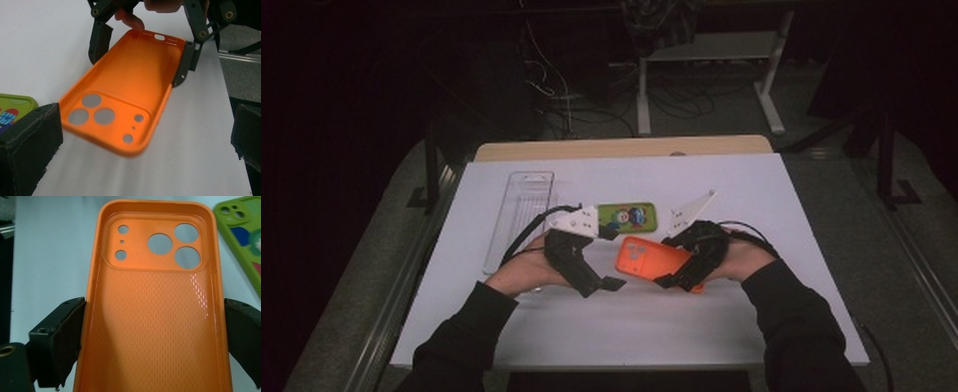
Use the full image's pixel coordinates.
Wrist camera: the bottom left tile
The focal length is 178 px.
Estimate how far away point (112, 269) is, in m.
0.10
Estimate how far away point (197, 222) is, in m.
0.11
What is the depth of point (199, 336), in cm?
8.6
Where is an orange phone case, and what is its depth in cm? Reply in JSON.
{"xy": [154, 314], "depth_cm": 9.0}
